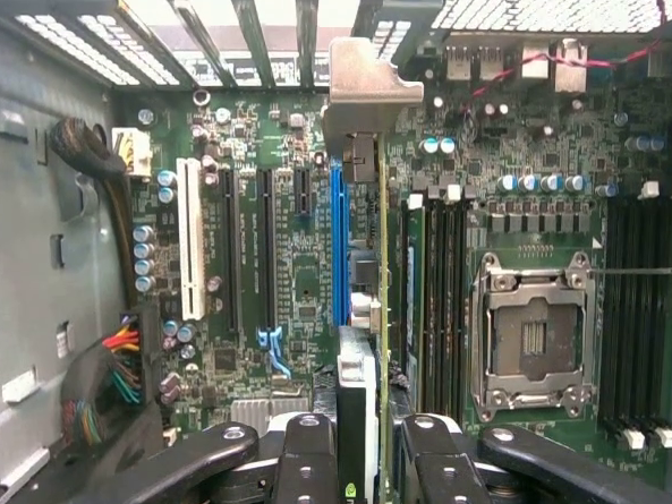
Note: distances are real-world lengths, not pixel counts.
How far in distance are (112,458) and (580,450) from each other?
0.872 feet

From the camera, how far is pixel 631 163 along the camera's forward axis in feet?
0.855

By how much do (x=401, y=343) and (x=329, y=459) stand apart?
177mm

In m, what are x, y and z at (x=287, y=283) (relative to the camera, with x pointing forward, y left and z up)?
(0.256, 0.028, -0.018)

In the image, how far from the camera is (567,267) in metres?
0.264

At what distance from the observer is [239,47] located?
24.0 centimetres

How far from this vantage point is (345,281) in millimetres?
253

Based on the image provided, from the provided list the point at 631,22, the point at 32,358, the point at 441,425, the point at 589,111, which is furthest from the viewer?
the point at 589,111

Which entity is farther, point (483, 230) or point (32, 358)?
point (483, 230)

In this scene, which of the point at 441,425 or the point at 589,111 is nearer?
the point at 441,425

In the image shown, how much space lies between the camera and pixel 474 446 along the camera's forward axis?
100 mm

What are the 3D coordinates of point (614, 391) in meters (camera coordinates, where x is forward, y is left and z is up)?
(0.272, -0.172, -0.086)

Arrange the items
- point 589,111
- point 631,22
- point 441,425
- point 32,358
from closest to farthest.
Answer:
point 441,425, point 32,358, point 631,22, point 589,111

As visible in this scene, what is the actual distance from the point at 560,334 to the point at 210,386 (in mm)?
209

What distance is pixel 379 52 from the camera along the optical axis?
0.185 metres

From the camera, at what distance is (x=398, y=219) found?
0.838 feet

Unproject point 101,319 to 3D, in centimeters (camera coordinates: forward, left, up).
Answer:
(22.4, 11.8, -3.4)

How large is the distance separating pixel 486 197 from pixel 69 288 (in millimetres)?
220

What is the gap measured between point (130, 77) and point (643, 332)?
1.054 ft

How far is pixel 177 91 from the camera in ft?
0.794

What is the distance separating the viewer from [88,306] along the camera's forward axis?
0.213 metres

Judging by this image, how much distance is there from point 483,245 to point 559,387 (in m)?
0.098

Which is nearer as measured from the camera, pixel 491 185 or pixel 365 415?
pixel 365 415
